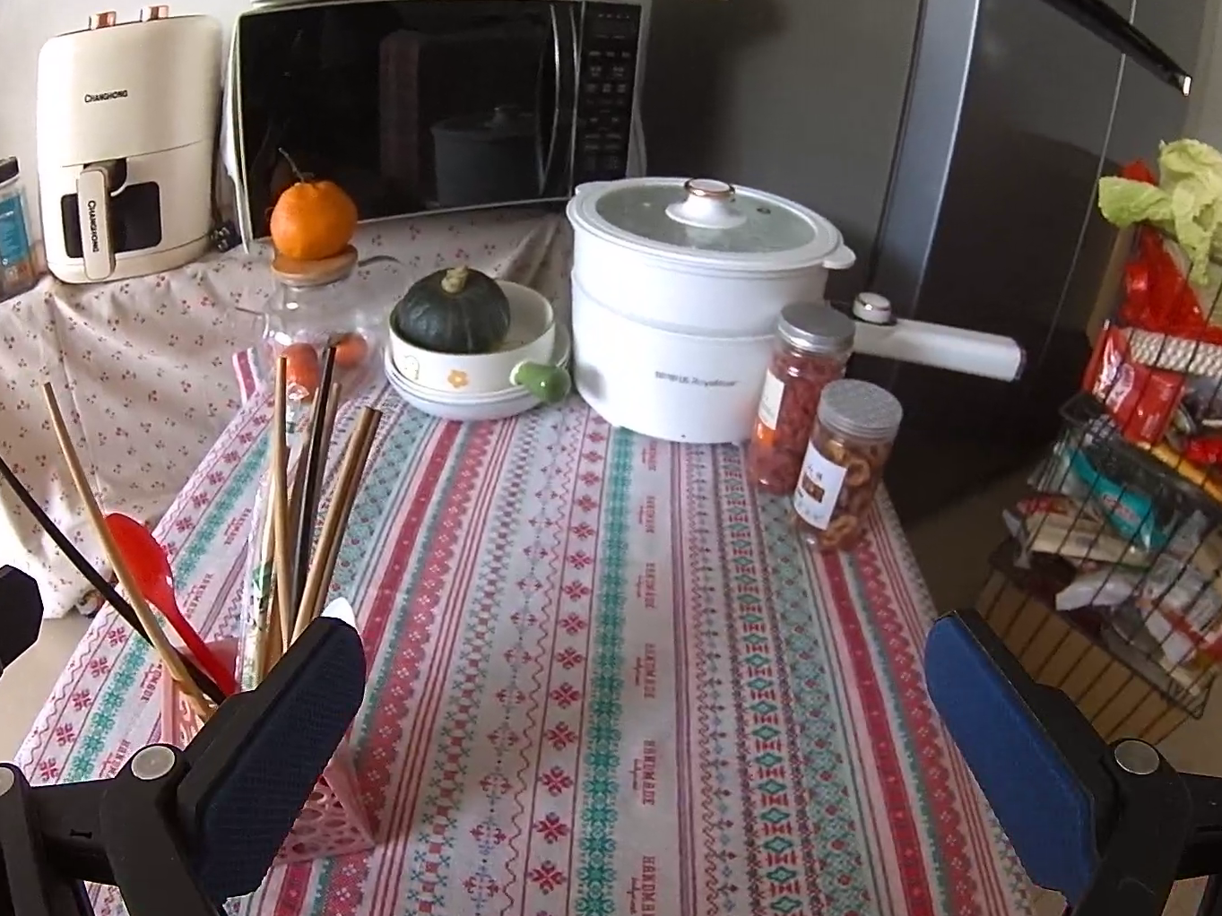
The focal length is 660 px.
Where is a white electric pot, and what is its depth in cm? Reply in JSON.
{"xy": [693, 307], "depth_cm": 49.7}
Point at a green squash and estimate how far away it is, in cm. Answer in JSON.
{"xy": [469, 343], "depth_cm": 55.3}
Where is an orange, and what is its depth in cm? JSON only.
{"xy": [315, 219], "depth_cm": 51.8}
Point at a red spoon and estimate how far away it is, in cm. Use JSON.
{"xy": [146, 576], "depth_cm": 22.5}
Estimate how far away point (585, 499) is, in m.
0.516
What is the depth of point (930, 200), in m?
0.636
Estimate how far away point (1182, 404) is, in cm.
43.5
